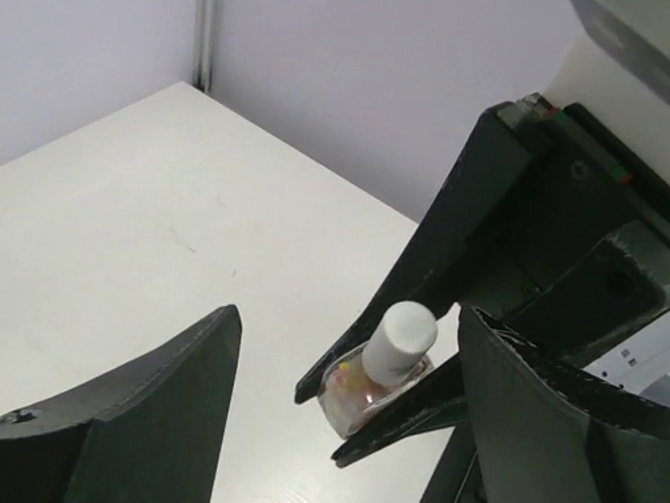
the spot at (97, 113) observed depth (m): 0.828
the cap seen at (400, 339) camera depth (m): 0.151
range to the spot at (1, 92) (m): 0.668
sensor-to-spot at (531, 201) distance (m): 0.156
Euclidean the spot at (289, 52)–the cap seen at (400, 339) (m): 0.800
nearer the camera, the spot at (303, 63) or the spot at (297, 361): spot at (297, 361)
